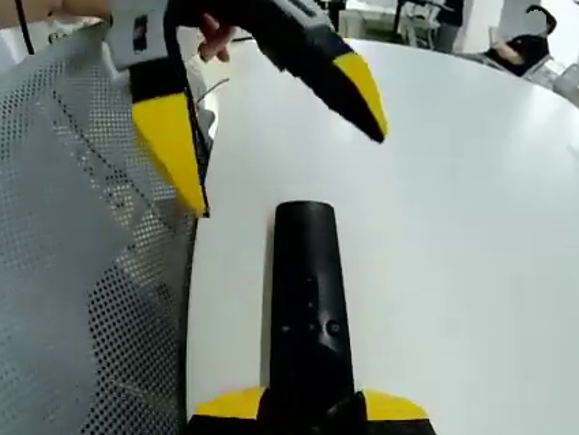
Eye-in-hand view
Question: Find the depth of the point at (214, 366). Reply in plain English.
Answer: Its depth is about 13 cm.

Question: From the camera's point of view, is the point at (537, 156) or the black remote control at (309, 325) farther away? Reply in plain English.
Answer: The point at (537, 156) sits farther back.

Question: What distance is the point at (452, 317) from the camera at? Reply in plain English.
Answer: It's 14 cm away.

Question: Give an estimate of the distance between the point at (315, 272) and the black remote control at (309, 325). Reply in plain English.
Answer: About 3 cm apart.

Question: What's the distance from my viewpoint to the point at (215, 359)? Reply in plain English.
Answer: Roughly 13 cm from the viewpoint.

